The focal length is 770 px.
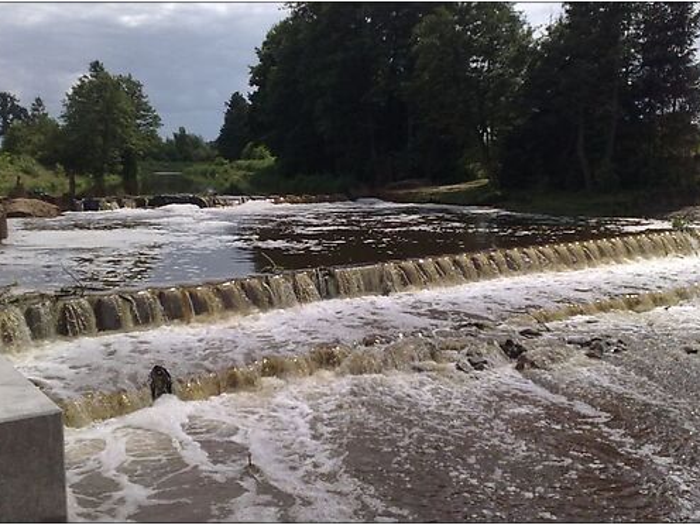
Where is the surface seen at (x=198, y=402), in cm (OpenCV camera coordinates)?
(-165, 153, 830)

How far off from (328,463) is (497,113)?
2727 centimetres

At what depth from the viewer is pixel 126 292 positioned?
1123 centimetres

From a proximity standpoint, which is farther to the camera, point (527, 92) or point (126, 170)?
point (126, 170)

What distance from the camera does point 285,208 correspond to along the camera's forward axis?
31146 mm

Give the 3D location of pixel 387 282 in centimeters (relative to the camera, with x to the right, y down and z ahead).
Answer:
(66, 36, 1365)

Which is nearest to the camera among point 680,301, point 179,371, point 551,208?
point 179,371

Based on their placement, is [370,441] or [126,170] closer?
[370,441]

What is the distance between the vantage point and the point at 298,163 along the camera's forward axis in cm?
4721

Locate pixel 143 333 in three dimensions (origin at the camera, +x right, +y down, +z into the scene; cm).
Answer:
(-291, 100, 1071)

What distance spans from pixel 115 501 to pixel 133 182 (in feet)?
125

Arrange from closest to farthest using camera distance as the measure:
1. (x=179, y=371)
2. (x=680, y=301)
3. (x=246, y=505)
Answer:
(x=246, y=505), (x=179, y=371), (x=680, y=301)

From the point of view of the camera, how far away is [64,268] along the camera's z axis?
14527mm

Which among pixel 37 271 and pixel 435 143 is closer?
pixel 37 271

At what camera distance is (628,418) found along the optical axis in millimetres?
7960

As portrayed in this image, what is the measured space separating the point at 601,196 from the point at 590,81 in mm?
4216

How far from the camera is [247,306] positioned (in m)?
11.9

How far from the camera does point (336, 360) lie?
31.3 feet

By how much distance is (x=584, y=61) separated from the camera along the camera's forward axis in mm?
28075

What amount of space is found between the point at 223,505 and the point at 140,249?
41.2 ft

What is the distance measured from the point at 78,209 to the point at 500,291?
68.6 feet

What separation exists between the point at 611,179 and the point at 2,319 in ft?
77.9

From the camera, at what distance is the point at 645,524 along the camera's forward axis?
567cm
